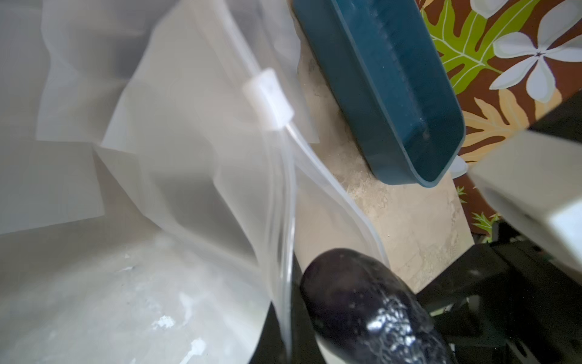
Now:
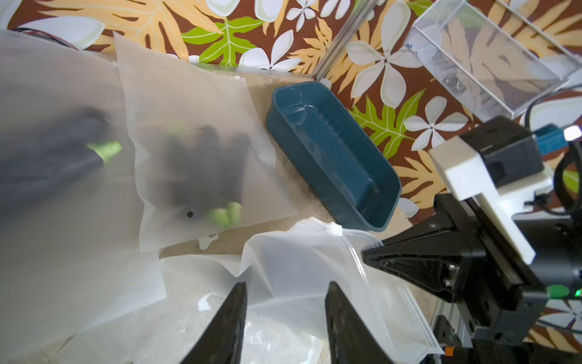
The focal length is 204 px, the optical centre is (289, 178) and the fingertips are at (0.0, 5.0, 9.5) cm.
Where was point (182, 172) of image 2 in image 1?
[136, 23]
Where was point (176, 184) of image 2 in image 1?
[123, 41]
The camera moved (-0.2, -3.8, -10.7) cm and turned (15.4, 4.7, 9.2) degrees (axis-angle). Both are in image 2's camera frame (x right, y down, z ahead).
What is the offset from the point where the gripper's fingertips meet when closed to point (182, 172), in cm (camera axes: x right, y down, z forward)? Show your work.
In image 1: (136, 23)
Lens distortion: small
Without the rotation = (136, 23) rotated by (-15.4, -4.7, -9.2) degrees = (114, 113)
Disparity in x = 114 - 182 = -68 px
Pixels from centre = 114 - 289 = -175 px
Depth = (focal length · move right - pixels from centre · move ahead) / disparity = (204 · (-0.2) - (-175) · (-10.7)) / (-68) = (-40.8 - 1872.5) / (-68) = -1913.3 / (-68) = 28.1 cm
Right of the camera = (x - centre x) · depth / focal length = (182 - 289) · 28.1 / 204 = -14.7 cm
Down from the camera = (y - centre y) · depth / focal length = (172 - 178) · 28.1 / 204 = -0.8 cm
Offset = (right, down, depth) - fingertips = (-14.7, -0.8, 28.1) - (0.0, 5.0, 9.5) = (-14.7, -5.8, 18.6) cm
Is that point where the fingertips would close? no
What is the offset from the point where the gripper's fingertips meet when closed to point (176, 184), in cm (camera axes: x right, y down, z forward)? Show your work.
In image 1: (123, 41)
Lens distortion: small
Without the rotation = (123, 41) rotated by (-15.4, -4.7, -9.2) degrees = (100, 130)
Disparity in x = 100 - 176 = -76 px
Pixels from centre = 100 - 289 = -189 px
Depth = (focal length · move right - pixels from centre · move ahead) / disparity = (204 · (-0.2) - (-189) · (-10.7)) / (-76) = (-40.8 - 2022.3) / (-76) = -2063.1 / (-76) = 27.1 cm
Right of the camera = (x - centre x) · depth / focal length = (176 - 289) · 27.1 / 204 = -15.0 cm
Down from the camera = (y - centre y) · depth / focal length = (184 - 178) · 27.1 / 204 = 0.8 cm
Offset = (right, down, depth) - fingertips = (-15.0, 0.8, 27.1) - (0.0, 5.0, 9.5) = (-15.0, -4.2, 17.6) cm
Is that point where the fingertips would close? no
